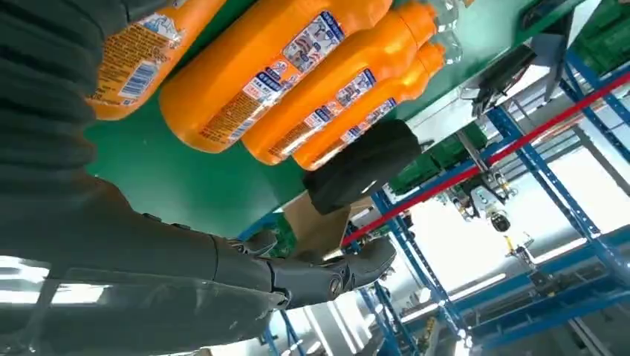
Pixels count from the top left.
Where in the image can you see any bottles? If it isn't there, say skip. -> [275, 67]
